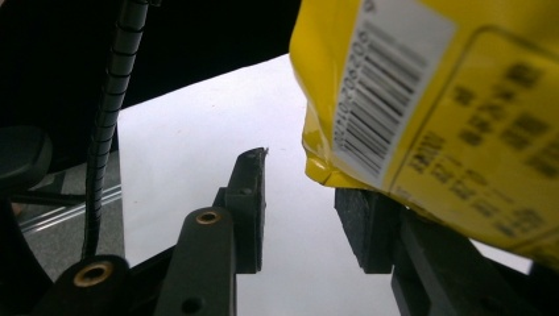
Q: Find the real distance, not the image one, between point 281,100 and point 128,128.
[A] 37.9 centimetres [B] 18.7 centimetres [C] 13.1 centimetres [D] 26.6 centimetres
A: B
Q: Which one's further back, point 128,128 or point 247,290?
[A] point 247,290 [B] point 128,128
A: B
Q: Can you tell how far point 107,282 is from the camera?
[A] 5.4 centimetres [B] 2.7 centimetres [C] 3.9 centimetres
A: A
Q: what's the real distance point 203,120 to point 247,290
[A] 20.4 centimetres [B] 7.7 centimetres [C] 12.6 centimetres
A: A
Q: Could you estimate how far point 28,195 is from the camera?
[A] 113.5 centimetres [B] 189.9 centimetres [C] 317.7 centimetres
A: A
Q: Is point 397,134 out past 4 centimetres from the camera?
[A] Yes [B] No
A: A
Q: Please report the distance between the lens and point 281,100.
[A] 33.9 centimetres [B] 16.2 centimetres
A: A
